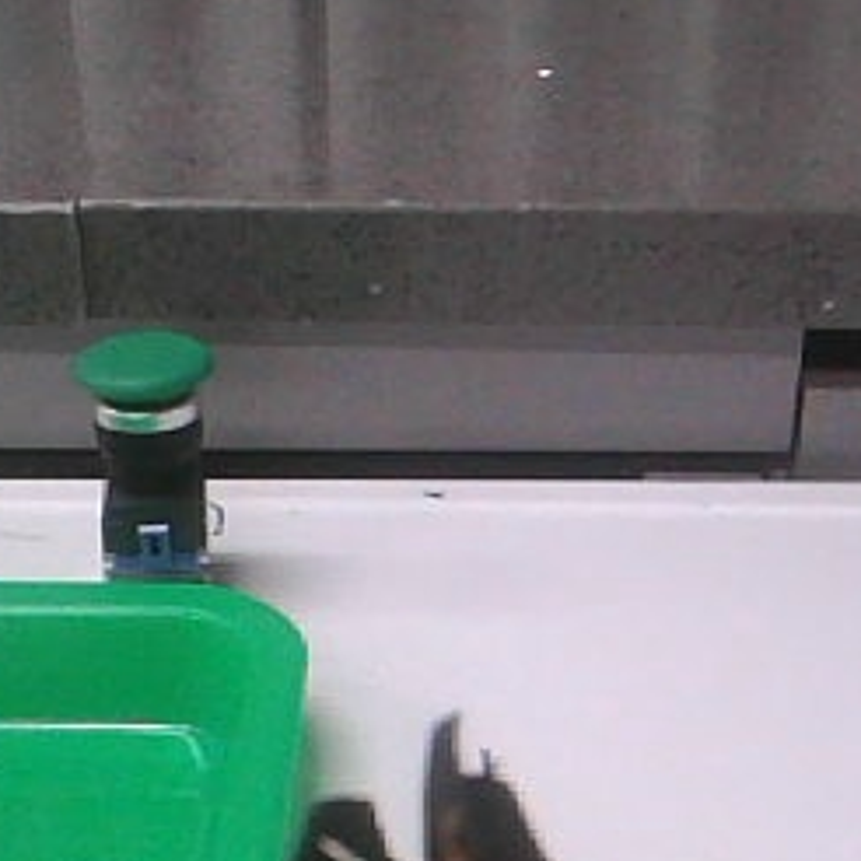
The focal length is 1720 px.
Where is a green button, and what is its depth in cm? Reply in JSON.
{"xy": [141, 369], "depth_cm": 46.0}
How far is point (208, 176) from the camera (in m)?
0.549
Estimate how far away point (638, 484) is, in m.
0.562
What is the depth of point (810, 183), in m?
0.543
